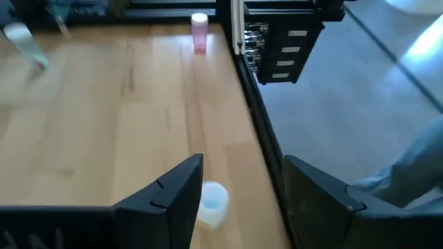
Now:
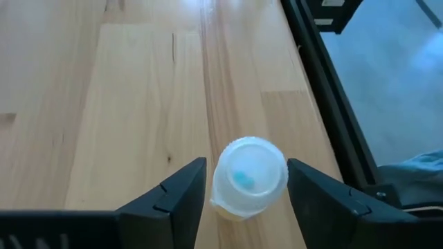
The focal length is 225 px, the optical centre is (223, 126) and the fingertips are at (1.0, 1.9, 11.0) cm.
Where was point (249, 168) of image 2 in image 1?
[212, 198]
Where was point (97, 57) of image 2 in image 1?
[119, 127]
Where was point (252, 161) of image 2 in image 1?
[213, 195]
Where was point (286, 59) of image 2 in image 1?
[242, 120]
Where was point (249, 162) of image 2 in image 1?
[212, 195]
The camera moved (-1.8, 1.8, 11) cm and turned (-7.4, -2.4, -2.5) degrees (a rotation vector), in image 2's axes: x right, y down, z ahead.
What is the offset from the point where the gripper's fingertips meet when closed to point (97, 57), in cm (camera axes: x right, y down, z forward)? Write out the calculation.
In image 1: (119, 127)
Lens distortion: small
With the camera's turn undone = (119, 127) rotated by (7.4, 2.4, 2.5) degrees = (130, 94)
Disparity in y = 94 - 57 = 37 px
Pixels from centre = 94 - 126 = -32 px
Depth = (focal length * move down - pixels from centre * move ahead) / disparity = (225 * 1.8 - (-32) * 11) / 37 = (405 - (-352)) / 37 = 757 / 37 = 20.5 cm
Right of the camera: about -11.6 cm
Down from the camera: about -6.4 cm
From the fingertips = (right, down, depth) - fingertips = (-11.6, -6.4, 20.5) - (1.0, 1.9, 11.0) = (-12.6, -8.3, 9.5) cm
Between the fingers? no
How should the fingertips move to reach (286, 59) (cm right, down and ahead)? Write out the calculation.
In image 1: (242, 120)
Lens distortion: small
With the camera's turn undone = (242, 120) rotated by (7.4, 2.4, 2.5) degrees = (253, 92)
Disparity in x = 253 - 286 = -33 px
Pixels from centre = 253 - 223 = 30 px
Depth = (focal length * move right - pixels from centre * move ahead) / disparity = (225 * (-1.8) - 30 * 11) / (-33) = (-405 - 330) / (-33) = -735 / (-33) = 22.3 cm
Right of the camera = (x - centre x) * depth / focal length = (286 - 223) * 22.3 / 225 = 6.2 cm
Down from the camera = (y - centre y) * depth / focal length = (59 - 126) * 22.3 / 225 = -6.6 cm
From the fingertips = (right, down, depth) - fingertips = (6.2, -6.6, 22.3) - (1.0, 1.9, 11.0) = (5.2, -8.5, 11.3) cm
Between the fingers? no
